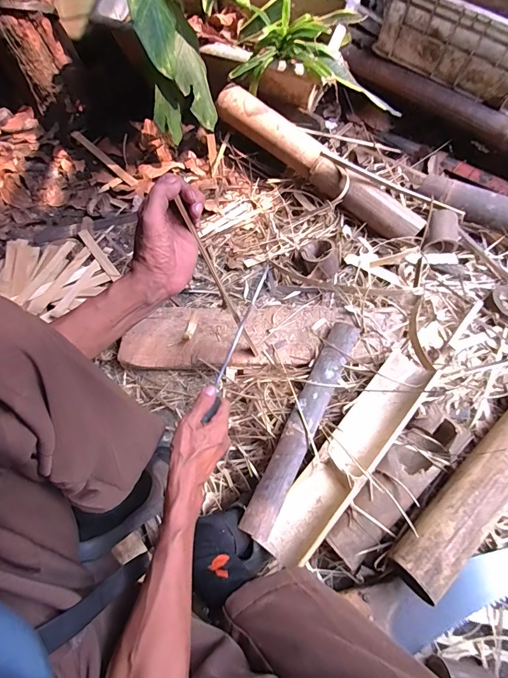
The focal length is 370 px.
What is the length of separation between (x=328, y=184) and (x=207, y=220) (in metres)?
0.299

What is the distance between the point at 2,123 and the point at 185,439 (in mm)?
1279

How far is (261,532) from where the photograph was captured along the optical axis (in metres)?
0.557

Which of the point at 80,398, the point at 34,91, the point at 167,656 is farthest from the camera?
the point at 34,91

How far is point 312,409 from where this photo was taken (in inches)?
24.92

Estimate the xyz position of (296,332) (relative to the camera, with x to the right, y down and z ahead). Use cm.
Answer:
(8.0, -1.3, 72.4)

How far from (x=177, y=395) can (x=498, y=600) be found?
1.959ft

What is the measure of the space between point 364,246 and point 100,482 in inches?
28.50

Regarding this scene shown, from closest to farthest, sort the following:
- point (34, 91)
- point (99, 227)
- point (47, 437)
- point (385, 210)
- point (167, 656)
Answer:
1. point (47, 437)
2. point (167, 656)
3. point (385, 210)
4. point (99, 227)
5. point (34, 91)

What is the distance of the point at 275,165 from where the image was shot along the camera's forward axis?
94.5cm

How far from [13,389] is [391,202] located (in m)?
0.814

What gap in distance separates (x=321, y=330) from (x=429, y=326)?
0.210m

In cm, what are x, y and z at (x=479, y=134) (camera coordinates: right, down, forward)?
(51.6, -47.1, 87.5)

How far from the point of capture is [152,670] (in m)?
0.318

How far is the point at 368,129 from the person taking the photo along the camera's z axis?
3.338 ft

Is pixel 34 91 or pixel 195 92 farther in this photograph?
pixel 34 91

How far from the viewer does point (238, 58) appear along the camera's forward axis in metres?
0.898

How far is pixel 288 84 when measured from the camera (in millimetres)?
900

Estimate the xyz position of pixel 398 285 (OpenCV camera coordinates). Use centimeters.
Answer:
(30.2, -11.4, 79.6)

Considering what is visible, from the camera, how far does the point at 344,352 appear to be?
2.205ft

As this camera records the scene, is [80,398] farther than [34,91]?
No

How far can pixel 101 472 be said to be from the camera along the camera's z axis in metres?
0.370

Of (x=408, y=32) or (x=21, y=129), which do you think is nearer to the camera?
(x=408, y=32)
